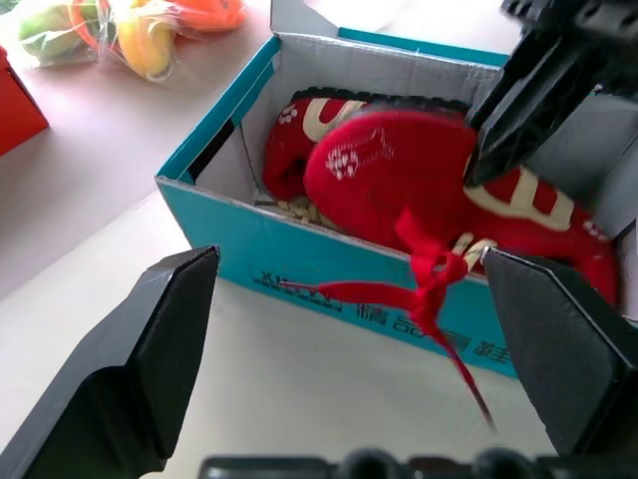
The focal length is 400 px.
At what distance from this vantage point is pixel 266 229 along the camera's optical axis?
0.594 ft

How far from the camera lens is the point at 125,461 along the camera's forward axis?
6.2 cm

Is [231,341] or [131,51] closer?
[231,341]

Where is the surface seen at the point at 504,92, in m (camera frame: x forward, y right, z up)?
(0.190, 0.091, 0.073)

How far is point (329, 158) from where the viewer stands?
0.686ft

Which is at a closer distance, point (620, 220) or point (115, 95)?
point (620, 220)

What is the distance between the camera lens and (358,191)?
0.677 feet

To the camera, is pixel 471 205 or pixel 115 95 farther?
pixel 115 95

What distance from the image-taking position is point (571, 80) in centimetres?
15.0

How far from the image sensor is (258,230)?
185 mm

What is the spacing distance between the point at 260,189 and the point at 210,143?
0.216 feet

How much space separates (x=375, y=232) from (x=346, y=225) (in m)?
0.017

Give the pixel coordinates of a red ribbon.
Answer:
(430, 289)

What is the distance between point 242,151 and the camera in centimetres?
25.4

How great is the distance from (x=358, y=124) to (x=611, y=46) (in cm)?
10.5

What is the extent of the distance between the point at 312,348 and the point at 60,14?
1.370ft

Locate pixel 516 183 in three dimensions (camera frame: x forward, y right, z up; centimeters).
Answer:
(20.3, 10.3, 3.0)

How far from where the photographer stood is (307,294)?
223mm
